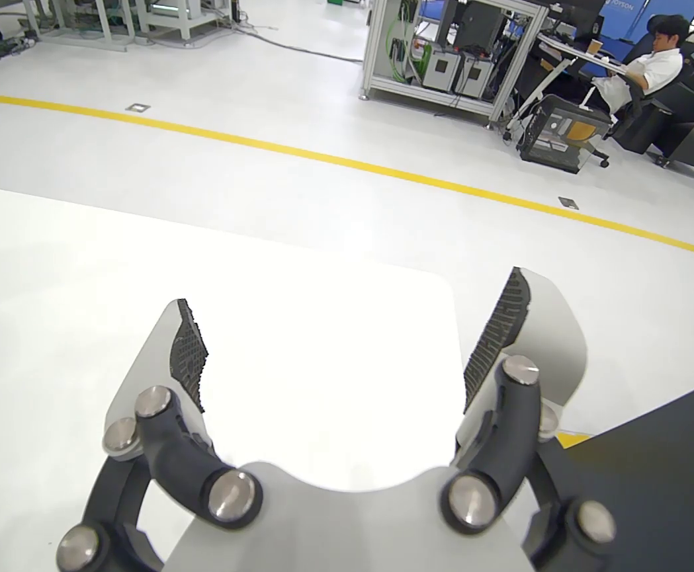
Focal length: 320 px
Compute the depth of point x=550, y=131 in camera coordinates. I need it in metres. About 2.21 m
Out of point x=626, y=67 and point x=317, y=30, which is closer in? Point x=626, y=67
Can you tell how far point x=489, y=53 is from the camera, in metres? About 2.60 m
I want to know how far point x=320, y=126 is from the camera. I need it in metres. About 2.17 m
